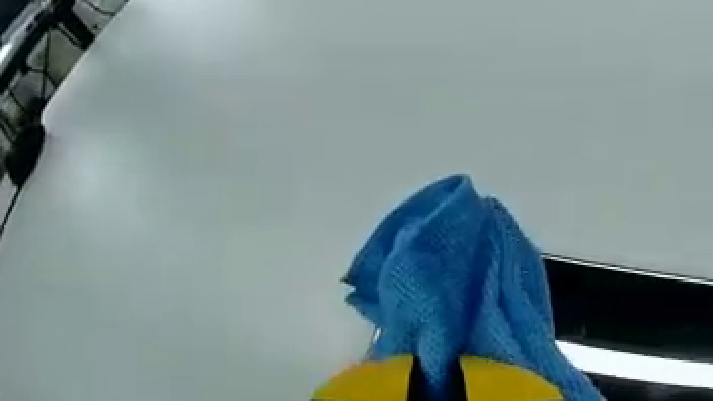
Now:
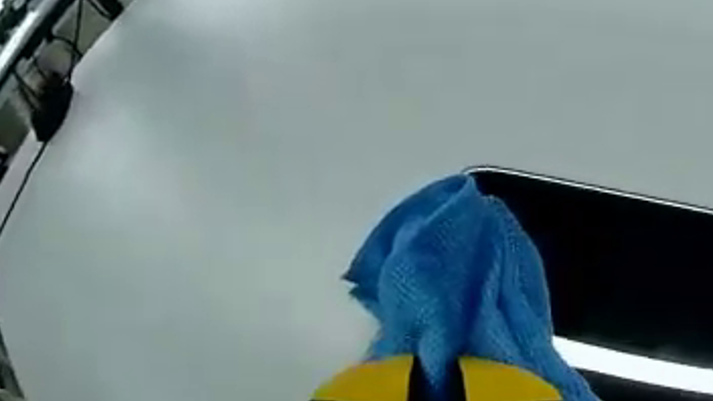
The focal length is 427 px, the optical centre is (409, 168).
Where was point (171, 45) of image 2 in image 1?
[146, 72]
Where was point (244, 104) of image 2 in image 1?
[219, 134]
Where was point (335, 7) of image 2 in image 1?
[306, 30]
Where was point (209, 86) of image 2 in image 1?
[184, 115]
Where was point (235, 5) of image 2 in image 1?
[208, 29]
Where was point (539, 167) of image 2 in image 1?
hidden
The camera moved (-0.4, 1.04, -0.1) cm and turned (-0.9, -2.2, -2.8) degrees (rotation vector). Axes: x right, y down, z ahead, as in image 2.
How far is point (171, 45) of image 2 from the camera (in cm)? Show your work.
In image 1: (146, 72)
Lens distortion: too large to triangulate
Depth by eye ≈ 38.9 cm
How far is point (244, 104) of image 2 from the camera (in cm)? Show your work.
In image 1: (219, 134)
Lens distortion: too large to triangulate
Depth by eye ≈ 27.0 cm
